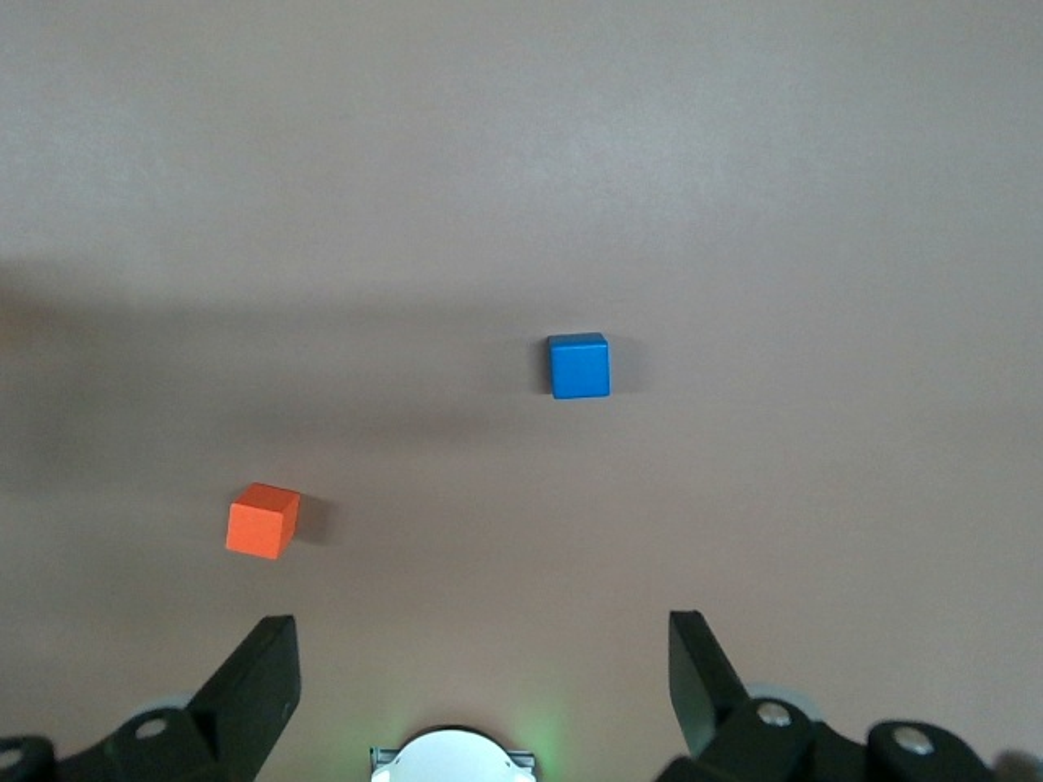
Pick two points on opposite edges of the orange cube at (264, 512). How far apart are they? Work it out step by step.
Real size ≈ 6.6 cm
Endpoints: (255, 554), (270, 485)
Size in pixels = sqrt((270 - 255)^2 + (554 - 485)^2) = 71 px
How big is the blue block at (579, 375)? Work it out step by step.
Real size ≈ 5.5 cm
Endpoints: (578, 335), (581, 397)
Size in pixels = sqrt((581 - 578)^2 + (397 - 335)^2) = 62 px
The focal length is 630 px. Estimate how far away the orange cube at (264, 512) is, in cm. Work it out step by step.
Depth = focal length * real size / size in pixels = 630 * 6.6 / 71 = 58.6 cm
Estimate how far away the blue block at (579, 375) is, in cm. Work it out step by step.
Depth = focal length * real size / size in pixels = 630 * 5.5 / 62 = 55.9 cm
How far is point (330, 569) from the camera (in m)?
0.66
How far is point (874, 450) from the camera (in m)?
0.62
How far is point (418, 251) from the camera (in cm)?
57.1
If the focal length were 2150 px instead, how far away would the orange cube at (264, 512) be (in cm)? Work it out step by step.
Depth = focal length * real size / size in pixels = 2150 * 6.6 / 71 = 199.9 cm
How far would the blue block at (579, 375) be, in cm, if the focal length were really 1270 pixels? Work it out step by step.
Depth = focal length * real size / size in pixels = 1270 * 5.5 / 62 = 112.7 cm
